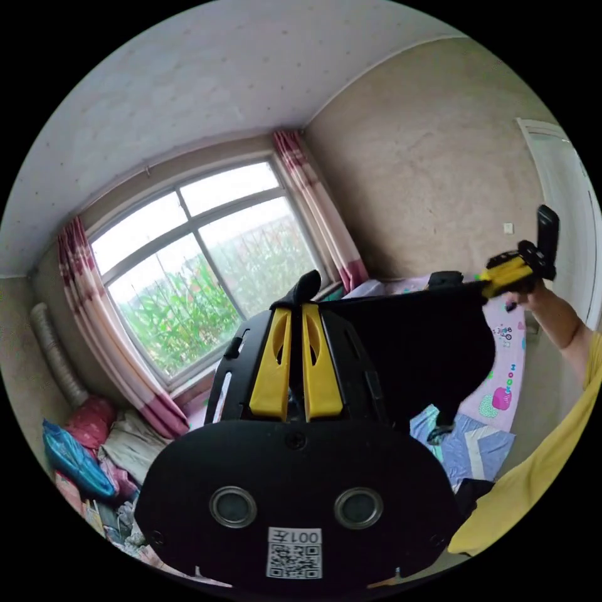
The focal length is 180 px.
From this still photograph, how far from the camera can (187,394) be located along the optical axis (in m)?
1.588

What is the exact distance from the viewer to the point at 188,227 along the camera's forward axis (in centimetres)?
160.5

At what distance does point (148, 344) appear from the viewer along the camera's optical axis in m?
1.497

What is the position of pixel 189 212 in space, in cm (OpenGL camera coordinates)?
(-130.4, 105.5, -157.5)

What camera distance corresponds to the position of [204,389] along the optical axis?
5.484 ft

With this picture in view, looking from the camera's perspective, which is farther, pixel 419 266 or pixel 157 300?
pixel 419 266

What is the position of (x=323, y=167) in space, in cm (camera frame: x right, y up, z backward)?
(28.0, 204.4, -212.5)

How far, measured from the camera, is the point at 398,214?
1806 millimetres

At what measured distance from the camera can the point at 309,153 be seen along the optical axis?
204.0cm

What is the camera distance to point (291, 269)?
233.8 centimetres

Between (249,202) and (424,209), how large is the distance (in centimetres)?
208.1

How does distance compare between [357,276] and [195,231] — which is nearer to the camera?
[195,231]

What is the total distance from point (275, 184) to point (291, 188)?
23.7cm

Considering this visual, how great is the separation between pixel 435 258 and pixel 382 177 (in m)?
1.161

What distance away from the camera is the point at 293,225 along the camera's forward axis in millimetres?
2297

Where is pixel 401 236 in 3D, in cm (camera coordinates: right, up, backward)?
(124.3, 89.5, -195.0)

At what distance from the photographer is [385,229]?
2.069 meters

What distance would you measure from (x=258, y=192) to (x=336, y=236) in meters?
1.186

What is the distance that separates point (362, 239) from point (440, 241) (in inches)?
44.48

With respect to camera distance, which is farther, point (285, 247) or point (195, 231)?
point (285, 247)

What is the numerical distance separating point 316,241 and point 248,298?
1222mm
